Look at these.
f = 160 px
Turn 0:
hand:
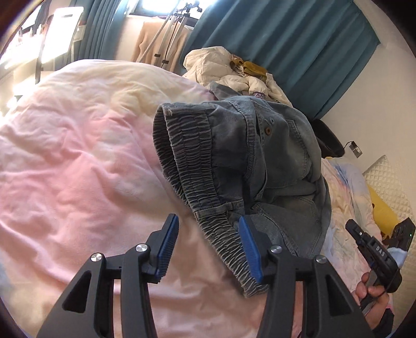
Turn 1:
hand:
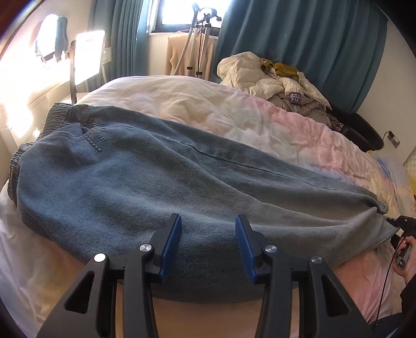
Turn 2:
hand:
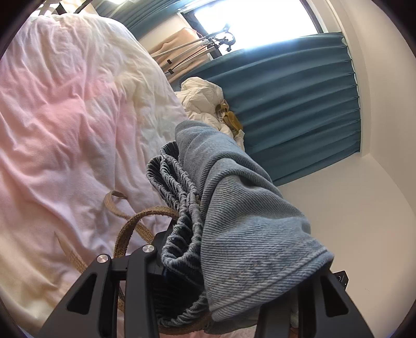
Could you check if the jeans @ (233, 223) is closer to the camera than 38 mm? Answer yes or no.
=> No
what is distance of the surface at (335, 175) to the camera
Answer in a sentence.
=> Measured from the camera, the surface at (335, 175) is 1611 mm away.
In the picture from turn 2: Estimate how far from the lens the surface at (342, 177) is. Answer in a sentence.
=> The camera is separated from the surface at (342, 177) by 1515 mm.
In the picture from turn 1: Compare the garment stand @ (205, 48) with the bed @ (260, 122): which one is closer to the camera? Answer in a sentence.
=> Of the garment stand @ (205, 48) and the bed @ (260, 122), the lower depth value goes to the bed.
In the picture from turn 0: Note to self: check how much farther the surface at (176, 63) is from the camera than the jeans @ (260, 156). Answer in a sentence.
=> Along the optical axis, the surface at (176, 63) lies beyond the jeans @ (260, 156) by 876 mm.
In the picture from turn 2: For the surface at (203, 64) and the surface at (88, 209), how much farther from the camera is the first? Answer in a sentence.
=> The front-to-back separation from the surface at (88, 209) back to the surface at (203, 64) is 981 mm.
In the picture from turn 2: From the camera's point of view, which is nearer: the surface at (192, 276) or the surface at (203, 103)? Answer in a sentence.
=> Of the surface at (192, 276) and the surface at (203, 103), the one in front from the camera's view is the surface at (192, 276).
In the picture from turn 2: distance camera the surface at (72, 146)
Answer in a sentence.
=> The distance from the camera to the surface at (72, 146) is 153 mm.
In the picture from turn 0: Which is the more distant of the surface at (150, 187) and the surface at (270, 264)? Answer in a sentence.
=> Between the surface at (150, 187) and the surface at (270, 264), the one lying at greater depth is the surface at (150, 187).
